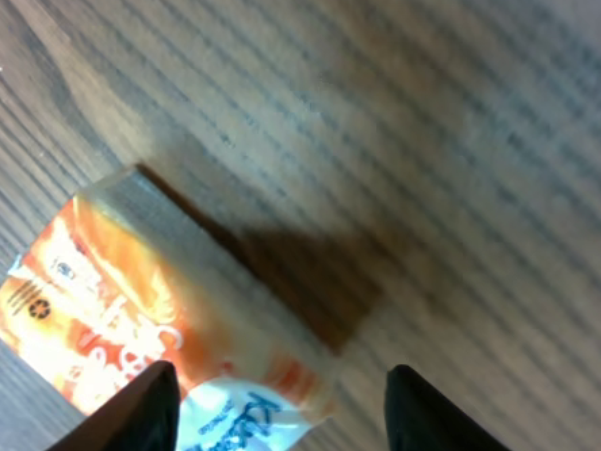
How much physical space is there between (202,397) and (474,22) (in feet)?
0.32

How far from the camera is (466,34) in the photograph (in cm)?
9.3

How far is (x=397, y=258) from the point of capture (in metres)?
0.11

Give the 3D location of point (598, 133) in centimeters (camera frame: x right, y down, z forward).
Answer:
(6.3, -2.0, 9.4)

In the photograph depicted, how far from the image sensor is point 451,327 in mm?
112

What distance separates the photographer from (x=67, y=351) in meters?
0.10

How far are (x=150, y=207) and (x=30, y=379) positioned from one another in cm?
8.4

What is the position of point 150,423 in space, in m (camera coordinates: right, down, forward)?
(-0.026, 0.035, 0.076)

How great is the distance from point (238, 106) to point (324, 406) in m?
0.07

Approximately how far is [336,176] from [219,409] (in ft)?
0.19

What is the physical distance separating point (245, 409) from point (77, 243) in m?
0.05

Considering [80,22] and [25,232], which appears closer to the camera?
[80,22]

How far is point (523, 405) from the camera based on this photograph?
116 mm

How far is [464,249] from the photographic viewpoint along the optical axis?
0.11 meters

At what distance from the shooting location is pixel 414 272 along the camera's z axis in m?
0.11

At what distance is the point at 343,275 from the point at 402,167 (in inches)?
1.21

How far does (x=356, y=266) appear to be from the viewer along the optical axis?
11.1 centimetres

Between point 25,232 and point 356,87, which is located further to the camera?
point 25,232

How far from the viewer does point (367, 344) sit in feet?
0.39

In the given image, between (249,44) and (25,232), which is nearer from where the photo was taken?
(249,44)

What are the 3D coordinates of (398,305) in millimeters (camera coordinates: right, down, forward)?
(25, 20, 113)
